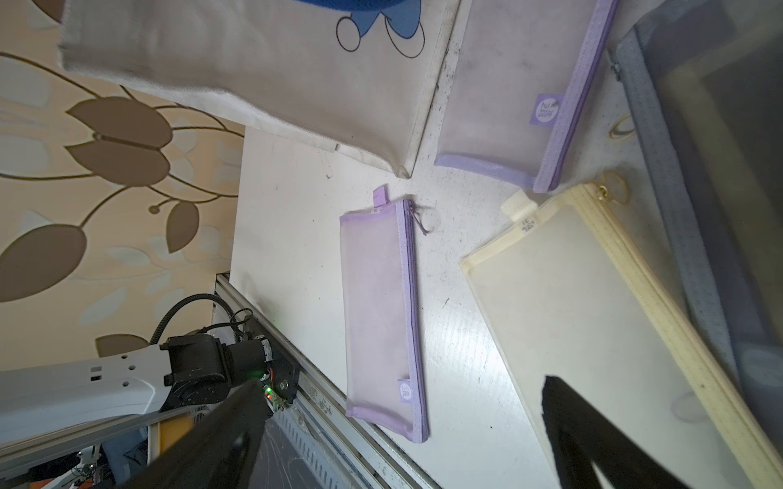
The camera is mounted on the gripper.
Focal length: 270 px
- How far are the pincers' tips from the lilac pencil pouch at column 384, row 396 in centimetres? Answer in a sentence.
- The lilac pencil pouch at column 384, row 396 is located 23.8 cm from the end effector's fingertips.
